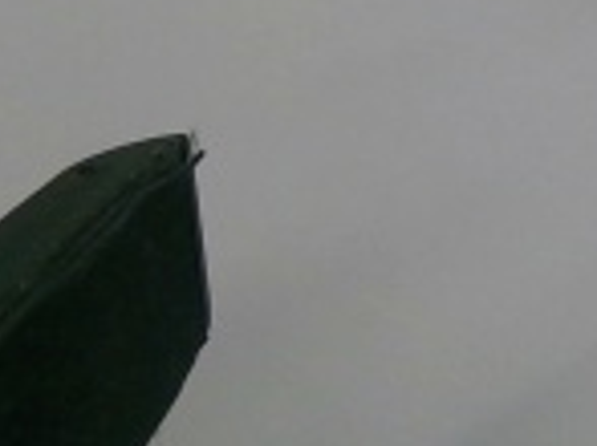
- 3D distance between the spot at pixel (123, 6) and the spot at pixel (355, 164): 12.1 cm
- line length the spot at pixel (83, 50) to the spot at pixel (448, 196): 14.0 cm
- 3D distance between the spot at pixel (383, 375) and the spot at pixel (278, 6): 16.1 cm
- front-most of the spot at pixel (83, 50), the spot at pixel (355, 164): The spot at pixel (355, 164)
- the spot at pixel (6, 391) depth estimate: 7.0 cm
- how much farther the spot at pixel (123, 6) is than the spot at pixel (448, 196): 8.2 cm
